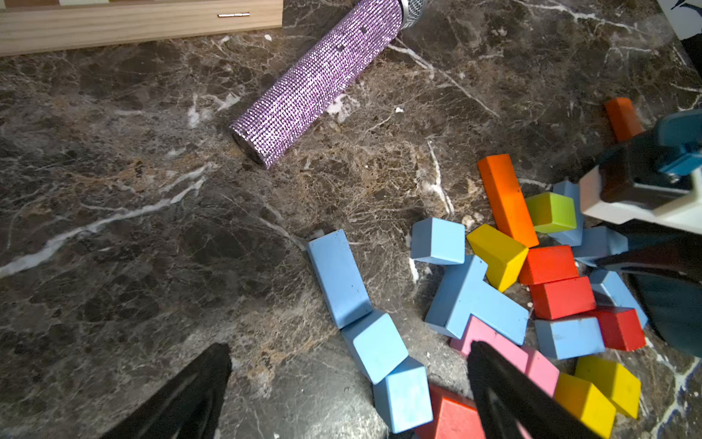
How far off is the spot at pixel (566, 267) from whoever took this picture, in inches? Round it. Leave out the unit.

9

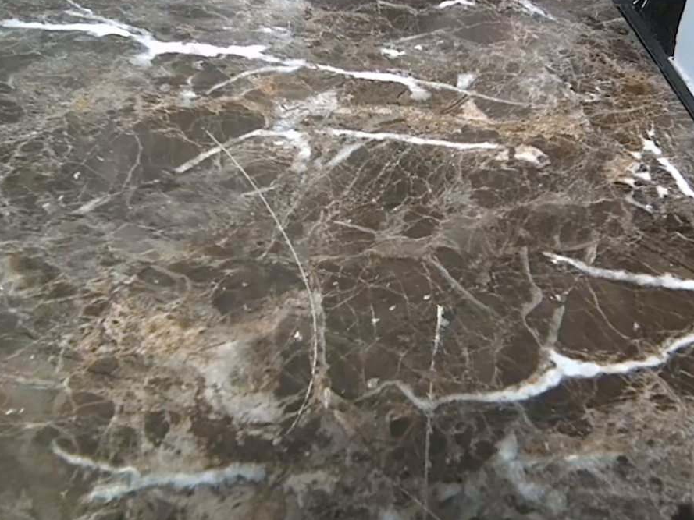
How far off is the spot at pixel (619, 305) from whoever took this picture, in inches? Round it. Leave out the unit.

8

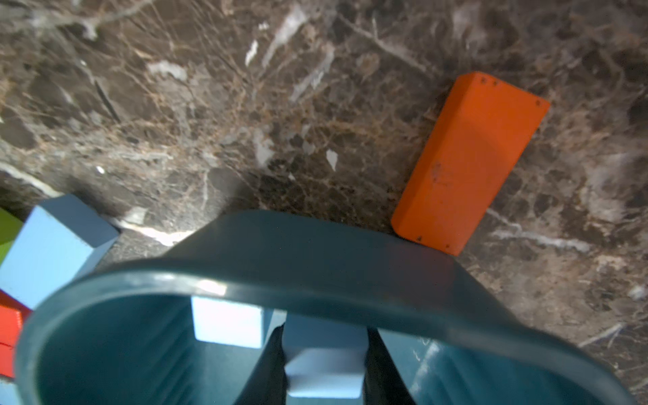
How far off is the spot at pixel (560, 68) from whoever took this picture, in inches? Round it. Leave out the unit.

3

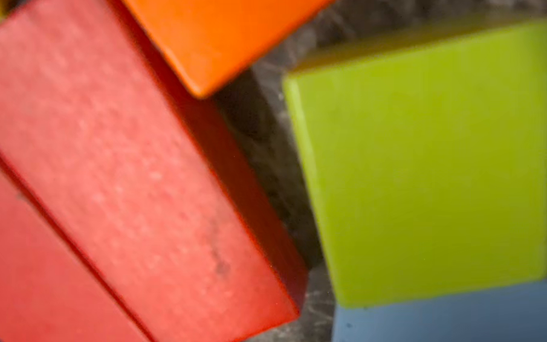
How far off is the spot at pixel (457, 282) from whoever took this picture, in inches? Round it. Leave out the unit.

2

